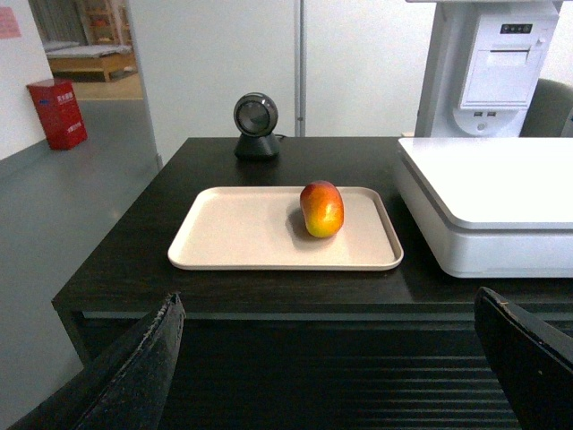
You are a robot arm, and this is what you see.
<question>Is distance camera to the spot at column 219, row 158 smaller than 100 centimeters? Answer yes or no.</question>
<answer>Yes.</answer>
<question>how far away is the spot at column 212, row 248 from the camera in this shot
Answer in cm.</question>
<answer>49.1</answer>
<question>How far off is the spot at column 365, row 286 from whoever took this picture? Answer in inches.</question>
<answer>16.7</answer>
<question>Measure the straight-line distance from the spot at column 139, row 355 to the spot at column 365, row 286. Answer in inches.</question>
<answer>14.5</answer>
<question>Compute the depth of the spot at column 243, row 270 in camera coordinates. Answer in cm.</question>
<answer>45.2</answer>
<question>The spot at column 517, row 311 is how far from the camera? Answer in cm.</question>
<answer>8.6</answer>
